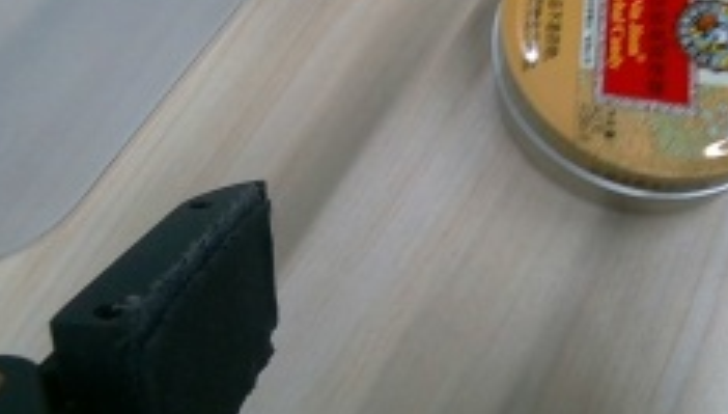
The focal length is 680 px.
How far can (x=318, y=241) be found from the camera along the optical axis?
152 mm

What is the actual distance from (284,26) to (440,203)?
0.197 ft

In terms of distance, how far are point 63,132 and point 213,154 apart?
0.034 metres

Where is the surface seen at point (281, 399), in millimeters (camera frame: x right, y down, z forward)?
(-16, 39, 143)

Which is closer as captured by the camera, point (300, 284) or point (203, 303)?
point (203, 303)

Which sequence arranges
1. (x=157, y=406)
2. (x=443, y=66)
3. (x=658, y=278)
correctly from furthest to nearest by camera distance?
(x=443, y=66) → (x=658, y=278) → (x=157, y=406)

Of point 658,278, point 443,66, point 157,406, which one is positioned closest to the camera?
point 157,406

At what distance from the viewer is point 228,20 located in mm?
172

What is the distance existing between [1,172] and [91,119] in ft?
0.071

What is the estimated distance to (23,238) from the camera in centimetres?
15.9

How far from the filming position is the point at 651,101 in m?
0.129

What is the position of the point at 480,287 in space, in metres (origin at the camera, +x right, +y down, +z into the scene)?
(0.025, 0.017, 0.145)

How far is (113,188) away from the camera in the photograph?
0.161 meters

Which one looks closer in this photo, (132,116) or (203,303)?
(203,303)

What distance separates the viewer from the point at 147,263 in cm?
7.7

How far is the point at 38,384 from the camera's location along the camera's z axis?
2.71 inches

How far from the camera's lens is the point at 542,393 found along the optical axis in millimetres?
137

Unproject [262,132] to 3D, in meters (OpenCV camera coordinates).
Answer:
(-0.023, -0.017, 0.162)

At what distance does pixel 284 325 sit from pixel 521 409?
0.171 feet

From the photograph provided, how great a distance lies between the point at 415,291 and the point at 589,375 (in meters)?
0.041

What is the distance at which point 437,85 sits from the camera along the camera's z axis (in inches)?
6.33

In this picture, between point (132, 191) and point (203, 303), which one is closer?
point (203, 303)

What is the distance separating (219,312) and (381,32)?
104mm
